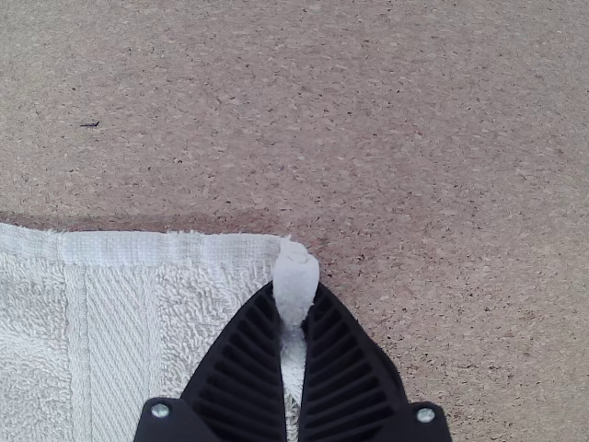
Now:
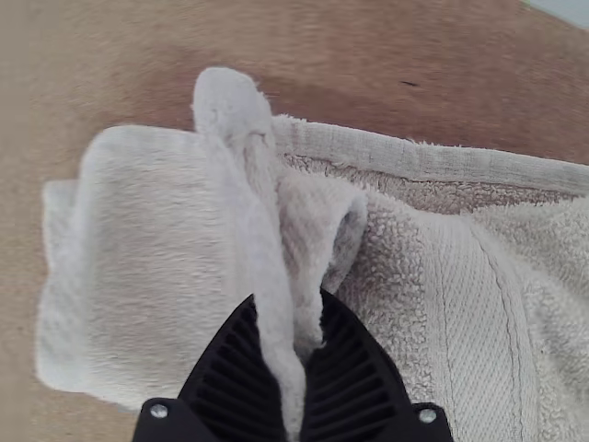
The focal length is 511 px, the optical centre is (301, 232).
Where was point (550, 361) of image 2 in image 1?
out of view
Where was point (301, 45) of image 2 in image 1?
out of view
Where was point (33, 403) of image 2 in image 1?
out of view
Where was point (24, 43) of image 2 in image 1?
out of view
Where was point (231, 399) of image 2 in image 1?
on the gripper
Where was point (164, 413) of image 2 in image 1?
on the gripper
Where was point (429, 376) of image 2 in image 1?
out of view
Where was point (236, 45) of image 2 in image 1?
out of view
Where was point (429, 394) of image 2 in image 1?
out of view
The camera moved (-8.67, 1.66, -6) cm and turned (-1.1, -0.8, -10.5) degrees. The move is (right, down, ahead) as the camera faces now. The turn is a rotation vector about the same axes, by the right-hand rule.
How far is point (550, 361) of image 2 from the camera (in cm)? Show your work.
Match in image 1: out of view, so can't triangulate
Depth by eye ≈ 15.6 cm
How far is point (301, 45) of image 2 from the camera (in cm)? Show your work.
Match in image 1: out of view, so can't triangulate
Depth by eye ≈ 18.7 cm
